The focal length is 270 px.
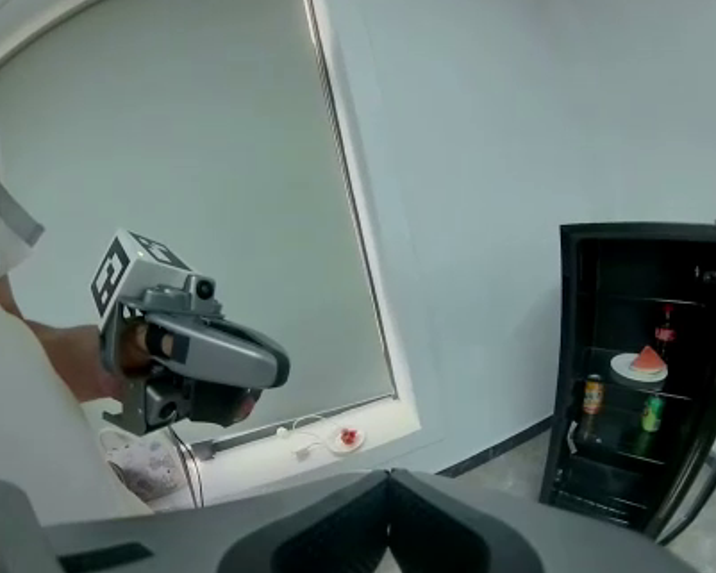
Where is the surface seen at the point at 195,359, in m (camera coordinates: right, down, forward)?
(-0.109, 0.044, 0.165)

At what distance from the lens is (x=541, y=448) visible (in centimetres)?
95.9

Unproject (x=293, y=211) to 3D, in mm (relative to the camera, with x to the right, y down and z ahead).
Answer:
(-228, -267, 971)

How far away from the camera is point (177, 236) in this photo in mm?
911

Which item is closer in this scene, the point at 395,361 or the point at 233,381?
the point at 233,381

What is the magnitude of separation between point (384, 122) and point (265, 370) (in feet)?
2.750

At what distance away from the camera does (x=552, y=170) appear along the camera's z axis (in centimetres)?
89.8

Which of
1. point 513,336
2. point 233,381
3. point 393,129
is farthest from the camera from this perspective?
point 513,336

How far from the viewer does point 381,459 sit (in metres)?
0.888

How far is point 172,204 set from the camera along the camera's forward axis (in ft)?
2.938

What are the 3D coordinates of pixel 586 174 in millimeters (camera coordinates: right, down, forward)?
(956, -543, 923)

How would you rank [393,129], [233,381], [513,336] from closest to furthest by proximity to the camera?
[233,381]
[393,129]
[513,336]

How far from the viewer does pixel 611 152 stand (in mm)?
833

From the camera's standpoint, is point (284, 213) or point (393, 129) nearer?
point (393, 129)

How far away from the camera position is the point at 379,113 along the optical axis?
30.62 inches

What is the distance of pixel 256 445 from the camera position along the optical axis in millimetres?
1056

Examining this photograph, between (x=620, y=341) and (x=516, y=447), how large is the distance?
0.784 meters

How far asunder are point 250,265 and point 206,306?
784 millimetres

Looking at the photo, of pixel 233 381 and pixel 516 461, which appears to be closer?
pixel 233 381

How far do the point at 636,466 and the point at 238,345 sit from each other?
109.6 cm

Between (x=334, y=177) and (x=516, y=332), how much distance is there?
91.2 centimetres

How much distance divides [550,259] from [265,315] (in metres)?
1.136

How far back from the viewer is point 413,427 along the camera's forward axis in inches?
36.56
